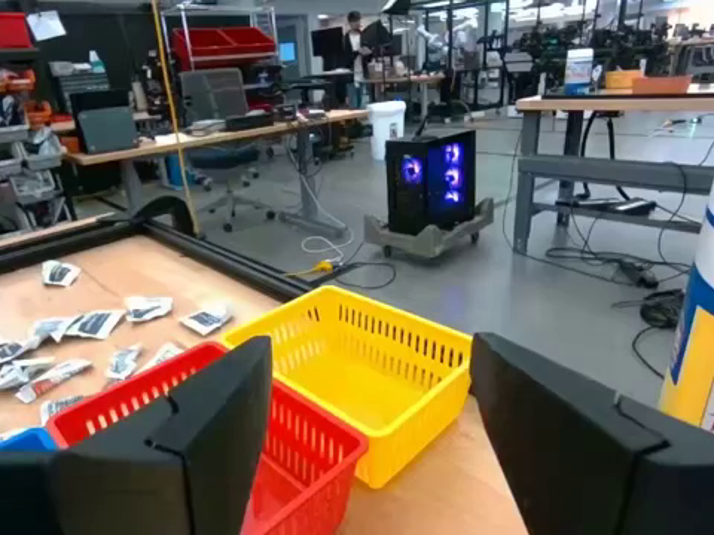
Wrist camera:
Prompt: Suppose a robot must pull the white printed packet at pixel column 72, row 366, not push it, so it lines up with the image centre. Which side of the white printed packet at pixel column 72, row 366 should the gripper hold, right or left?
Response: right

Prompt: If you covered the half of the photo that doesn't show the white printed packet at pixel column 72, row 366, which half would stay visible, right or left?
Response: left

